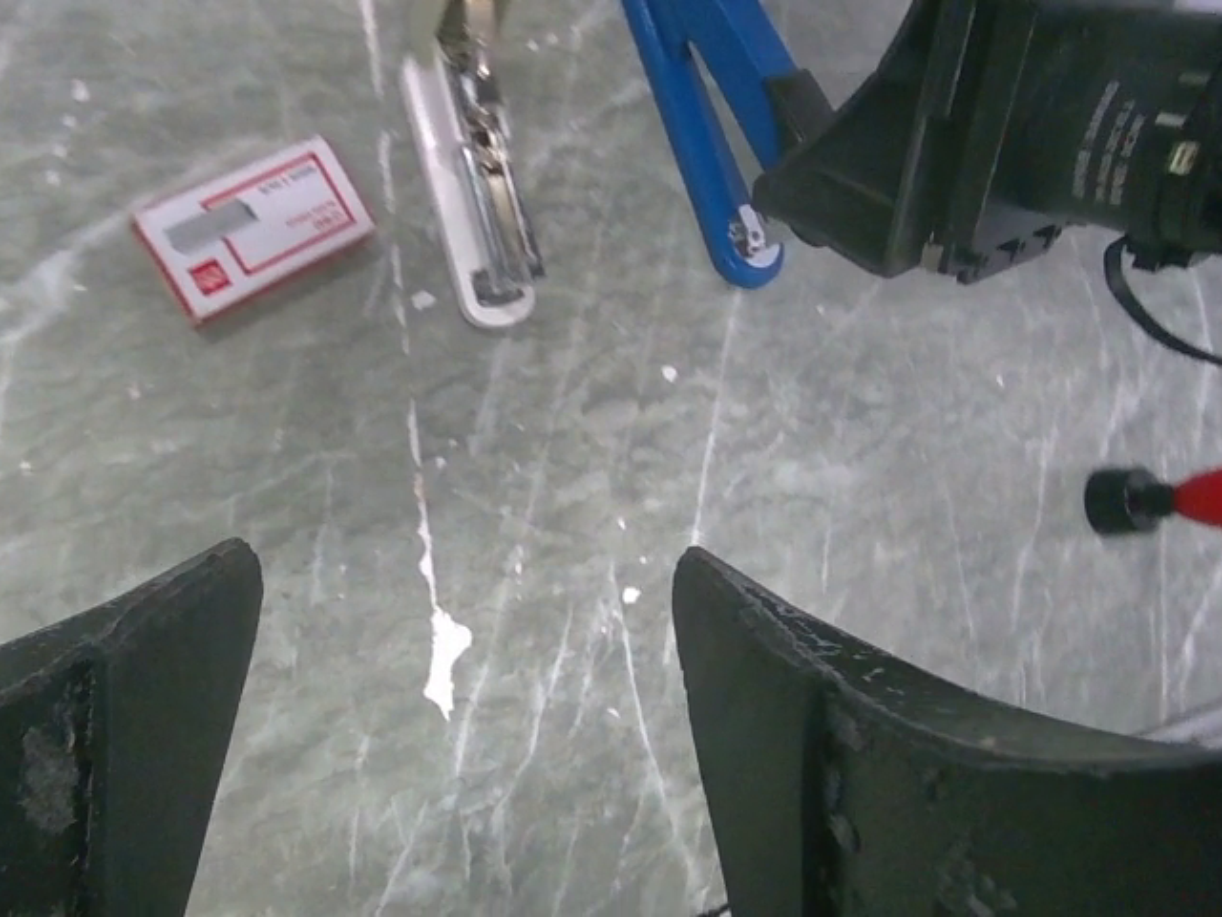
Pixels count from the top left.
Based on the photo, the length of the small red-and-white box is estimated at 6.9 centimeters.
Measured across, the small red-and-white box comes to 3.7 centimeters.
